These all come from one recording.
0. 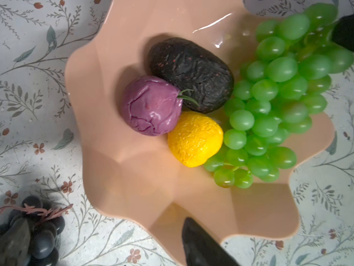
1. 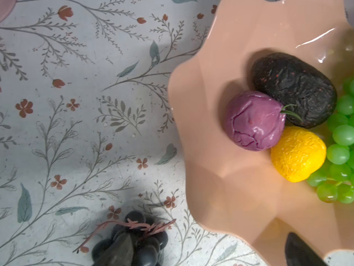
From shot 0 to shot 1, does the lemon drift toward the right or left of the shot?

Right

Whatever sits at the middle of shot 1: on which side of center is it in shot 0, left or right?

Left

